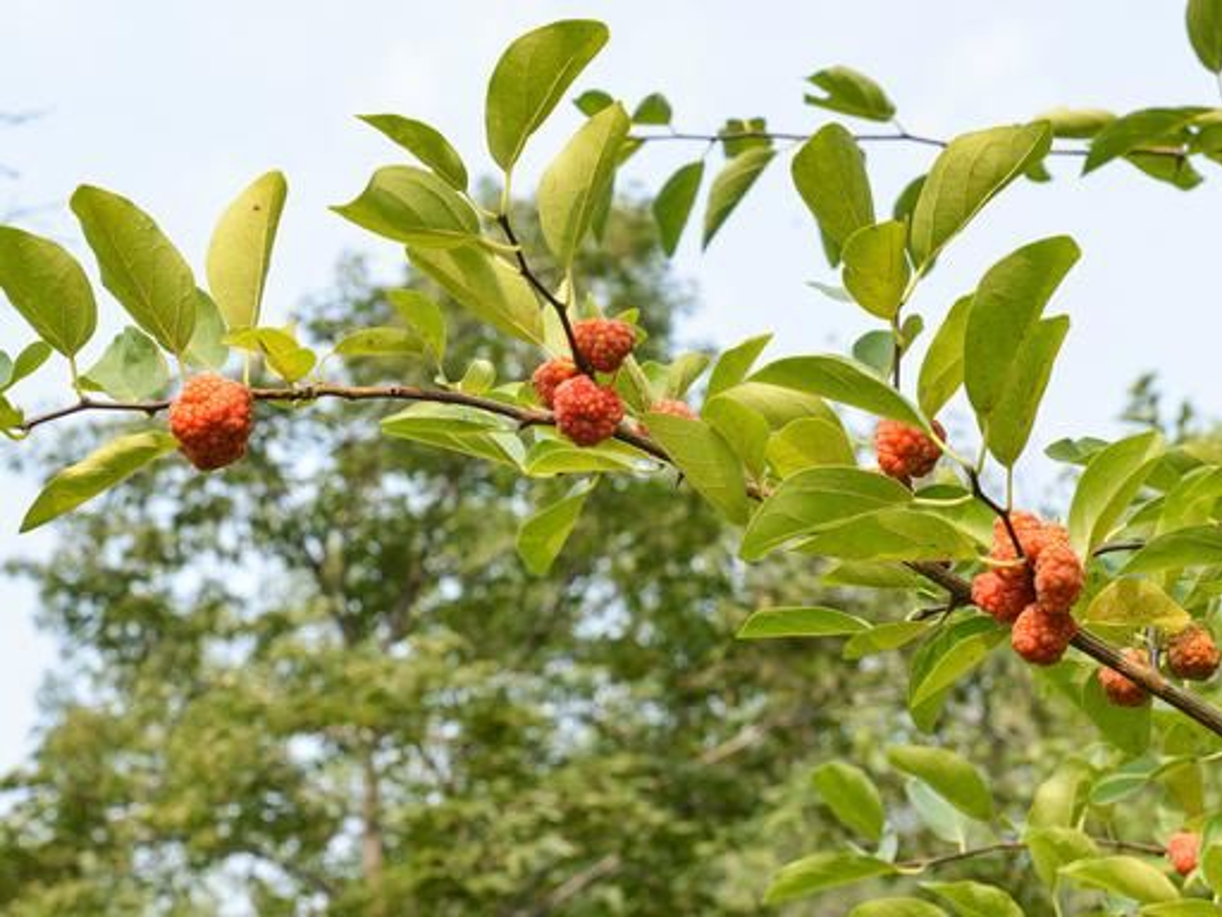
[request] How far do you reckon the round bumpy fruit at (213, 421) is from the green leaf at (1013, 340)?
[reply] approximately 0.23 m
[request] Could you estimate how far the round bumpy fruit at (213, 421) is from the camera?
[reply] approximately 0.65 m
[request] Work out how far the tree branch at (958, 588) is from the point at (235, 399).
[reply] approximately 0.21 m
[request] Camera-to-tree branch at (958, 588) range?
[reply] approximately 0.67 m
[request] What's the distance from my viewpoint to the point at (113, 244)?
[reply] approximately 0.64 m
